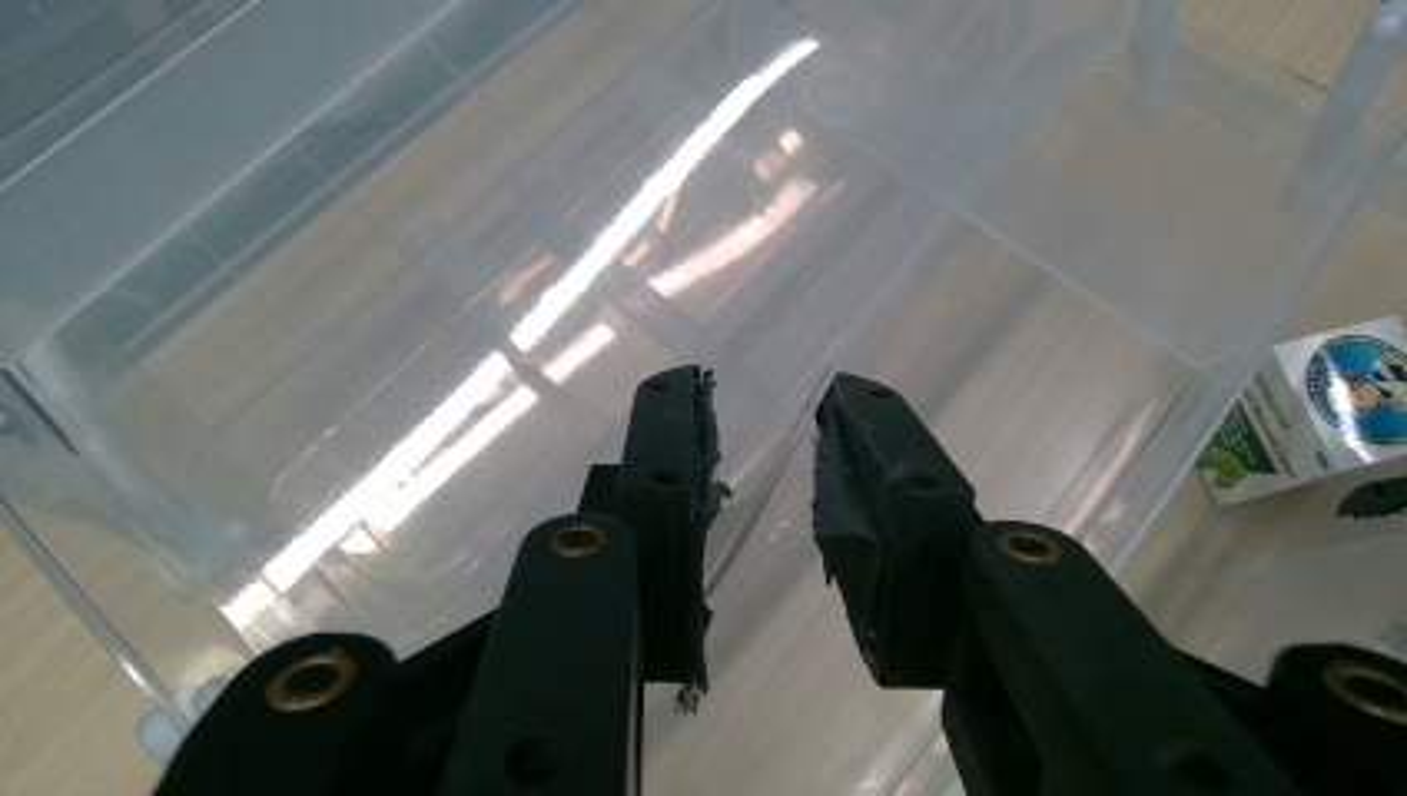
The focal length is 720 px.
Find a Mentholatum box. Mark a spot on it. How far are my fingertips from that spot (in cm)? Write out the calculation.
Where the fingertips would meet: at (765, 446), depth ≈ 11.4 cm
Mentholatum box: at (1315, 422), depth ≈ 23.4 cm
Ahead = object depth − fingertip depth = 23.4 − 11.4 = 12.0 cm
Right of the fingertips ≈ 19.1 cm
Down from the fingertips ≈ 0.1 cm
Distance = √(ahead² + right² + down²) = √(12.0² + 19.1² + 0.1²) = 22.6 cm
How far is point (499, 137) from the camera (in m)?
0.347
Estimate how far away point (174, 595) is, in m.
0.284
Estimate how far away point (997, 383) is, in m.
0.312
